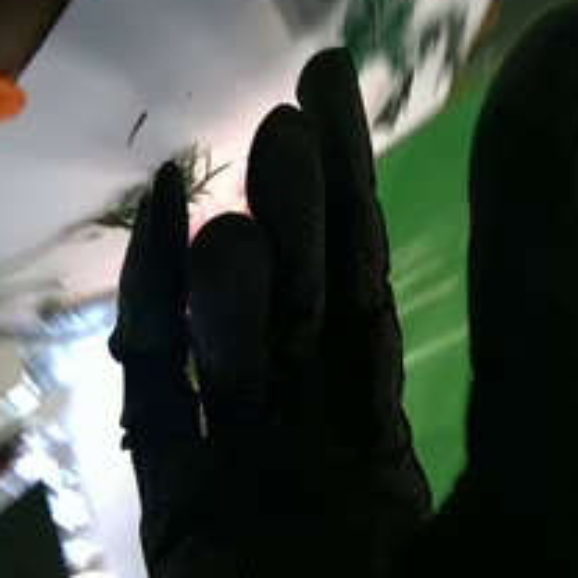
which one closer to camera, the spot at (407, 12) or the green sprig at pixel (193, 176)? The spot at (407, 12)
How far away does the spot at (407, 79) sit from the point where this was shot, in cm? Around 21.4 cm
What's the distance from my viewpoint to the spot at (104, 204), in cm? Around 15.2 cm
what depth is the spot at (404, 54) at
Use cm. Around 18.2 cm
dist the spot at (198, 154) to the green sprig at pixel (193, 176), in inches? Around 0.7 in
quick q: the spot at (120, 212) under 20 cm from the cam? Yes
